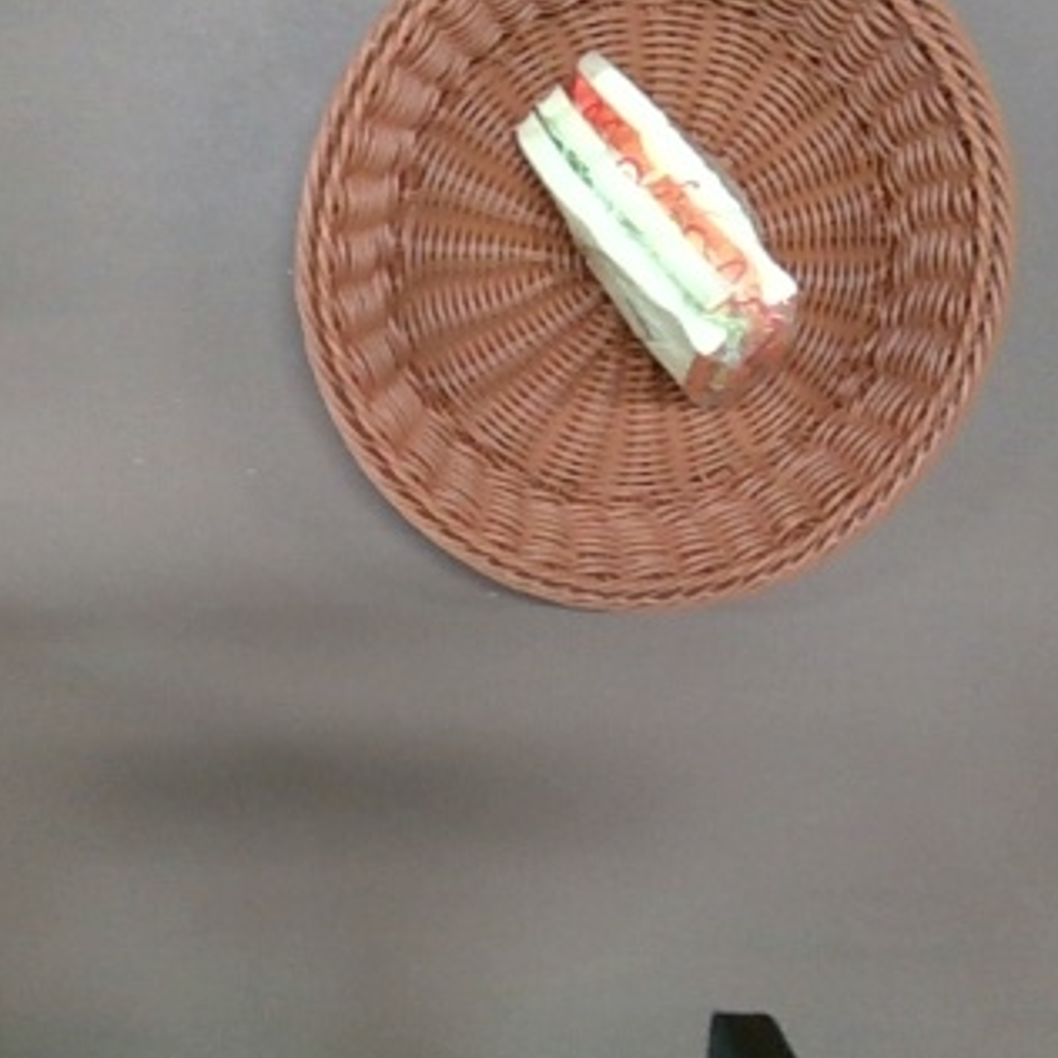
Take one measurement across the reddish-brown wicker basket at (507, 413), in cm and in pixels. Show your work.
Physical size ≈ 29.1 cm
Edges: (299, 239), (1012, 239)
Apparent size = 1012 - 299 = 713 px
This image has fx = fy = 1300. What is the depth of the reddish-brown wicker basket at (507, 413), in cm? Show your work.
Distance = focal length · physical size / apparent size = 1300 · 29.1 / 713 = 53.1 cm
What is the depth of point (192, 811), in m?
0.650
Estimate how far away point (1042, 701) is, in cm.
63.6
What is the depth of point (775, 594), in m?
0.623
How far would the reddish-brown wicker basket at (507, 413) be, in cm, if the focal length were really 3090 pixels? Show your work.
Distance = focal length · physical size / apparent size = 3090 · 29.1 / 713 = 126.1 cm
